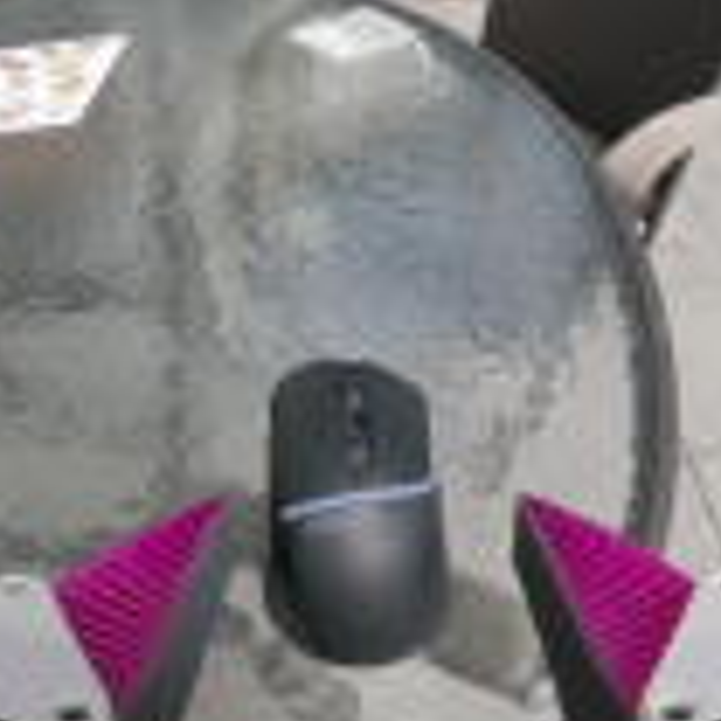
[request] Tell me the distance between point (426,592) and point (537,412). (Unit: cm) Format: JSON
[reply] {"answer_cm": 10.7}
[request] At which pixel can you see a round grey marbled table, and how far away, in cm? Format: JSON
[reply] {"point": [350, 190], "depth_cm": 33.9}
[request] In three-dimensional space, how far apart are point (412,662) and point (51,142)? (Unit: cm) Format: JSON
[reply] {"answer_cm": 37.4}
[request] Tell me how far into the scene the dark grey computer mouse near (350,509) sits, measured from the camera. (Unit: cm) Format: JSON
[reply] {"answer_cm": 18.4}
